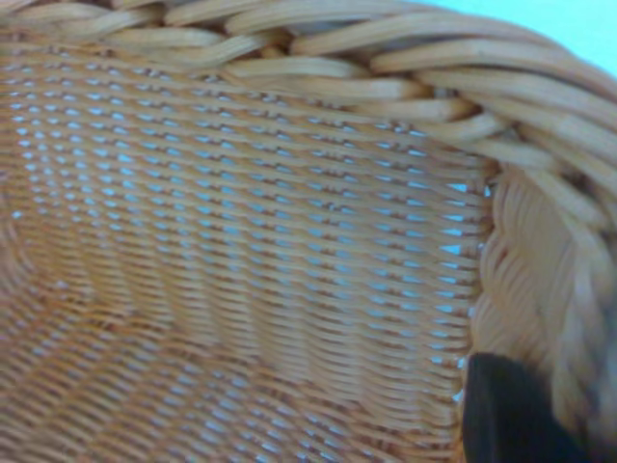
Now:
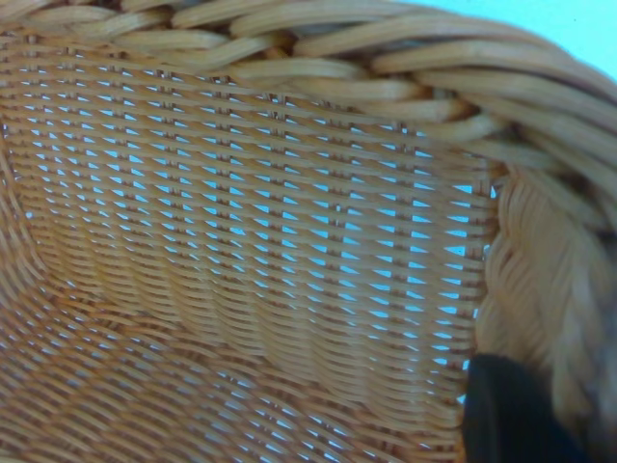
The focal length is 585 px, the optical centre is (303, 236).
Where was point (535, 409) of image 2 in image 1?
on the gripper
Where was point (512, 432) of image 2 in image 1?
on the gripper
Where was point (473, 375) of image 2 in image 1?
on the gripper
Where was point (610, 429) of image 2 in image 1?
on the gripper
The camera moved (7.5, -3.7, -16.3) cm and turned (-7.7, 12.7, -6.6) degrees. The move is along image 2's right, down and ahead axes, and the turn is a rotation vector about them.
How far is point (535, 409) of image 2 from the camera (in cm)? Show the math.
Match in image 1: it moves with the camera, so can't triangulate
Estimated depth ~ 9.9 cm
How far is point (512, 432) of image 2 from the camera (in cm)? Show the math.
Match in image 1: it moves with the camera, so can't triangulate
Estimated depth ~ 9.3 cm
